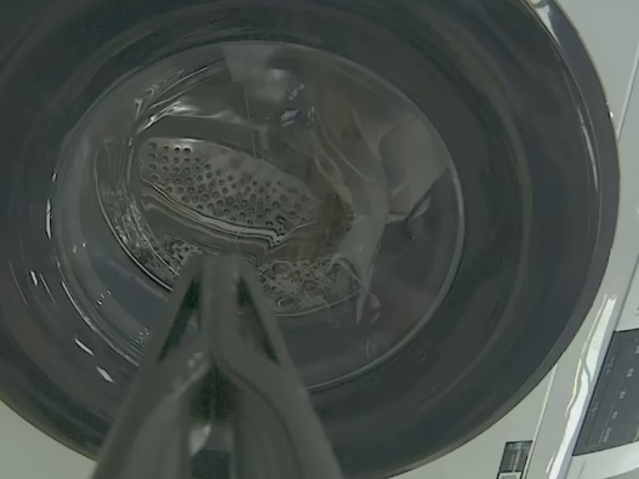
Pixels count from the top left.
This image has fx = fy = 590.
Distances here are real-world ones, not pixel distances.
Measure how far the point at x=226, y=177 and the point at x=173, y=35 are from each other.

122 mm

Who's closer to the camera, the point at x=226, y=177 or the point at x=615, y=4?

the point at x=615, y=4

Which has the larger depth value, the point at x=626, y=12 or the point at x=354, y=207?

the point at x=354, y=207

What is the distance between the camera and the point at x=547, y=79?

364 mm

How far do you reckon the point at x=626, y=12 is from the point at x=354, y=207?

202 mm

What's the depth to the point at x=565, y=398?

577 mm

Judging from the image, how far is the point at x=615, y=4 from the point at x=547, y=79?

59 mm

